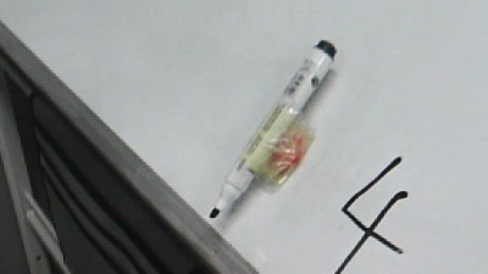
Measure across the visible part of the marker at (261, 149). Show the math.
Actual span ≈ 12.6 cm
Edge pixels: (221, 211), (332, 44)
Span in the image = √((332 − 221)² + (211 − 44)²) = 201 px
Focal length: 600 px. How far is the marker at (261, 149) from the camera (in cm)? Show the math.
Distance = focal length × actual span ÷ span in the image = 600 × 12.6 ÷ 201 = 37.6 cm
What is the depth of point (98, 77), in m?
0.521
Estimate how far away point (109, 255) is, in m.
0.709
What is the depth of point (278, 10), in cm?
42.6
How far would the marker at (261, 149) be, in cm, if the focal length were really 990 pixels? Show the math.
Distance = focal length × actual span ÷ span in the image = 990 × 12.6 ÷ 201 = 62.1 cm
